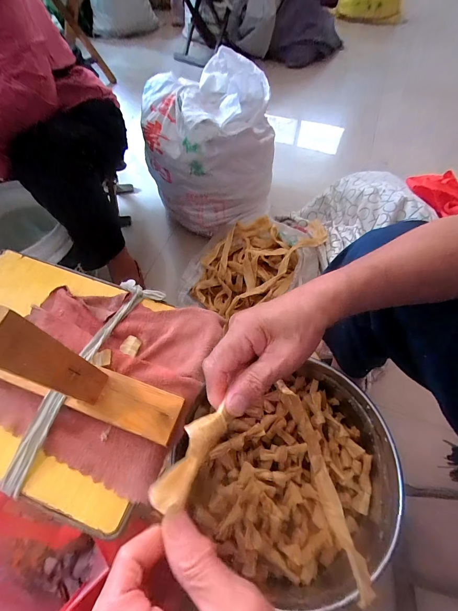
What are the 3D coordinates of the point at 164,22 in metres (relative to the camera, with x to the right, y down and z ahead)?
(-0.436, -1.910, 2.007)

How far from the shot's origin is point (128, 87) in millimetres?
2046

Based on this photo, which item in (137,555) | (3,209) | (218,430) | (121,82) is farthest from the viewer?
(121,82)

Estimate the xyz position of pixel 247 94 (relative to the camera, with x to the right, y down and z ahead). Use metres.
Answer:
(0.045, -0.510, 0.722)

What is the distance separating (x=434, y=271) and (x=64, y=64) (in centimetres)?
83.3

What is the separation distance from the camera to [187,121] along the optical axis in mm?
651

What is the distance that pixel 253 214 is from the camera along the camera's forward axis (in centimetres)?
93.4

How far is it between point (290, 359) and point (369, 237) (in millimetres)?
277

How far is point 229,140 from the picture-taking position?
0.685 metres

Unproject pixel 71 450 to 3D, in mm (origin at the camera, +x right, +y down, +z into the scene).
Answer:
(-154, 141, 290)

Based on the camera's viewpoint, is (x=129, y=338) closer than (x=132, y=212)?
Yes

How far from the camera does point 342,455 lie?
1.494ft

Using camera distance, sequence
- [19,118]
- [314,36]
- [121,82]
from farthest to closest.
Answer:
[121,82], [314,36], [19,118]

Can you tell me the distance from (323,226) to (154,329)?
67.6cm

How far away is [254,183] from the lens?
2.799ft

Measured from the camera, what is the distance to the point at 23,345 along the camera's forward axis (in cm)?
18.9

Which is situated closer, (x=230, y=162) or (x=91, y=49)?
(x=230, y=162)

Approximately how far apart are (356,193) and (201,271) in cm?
48.9

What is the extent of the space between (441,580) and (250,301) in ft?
2.037

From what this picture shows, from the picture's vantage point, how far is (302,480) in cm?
44.1

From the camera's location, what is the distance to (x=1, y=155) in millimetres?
515

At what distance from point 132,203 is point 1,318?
1046 mm

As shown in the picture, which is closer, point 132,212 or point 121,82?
point 132,212
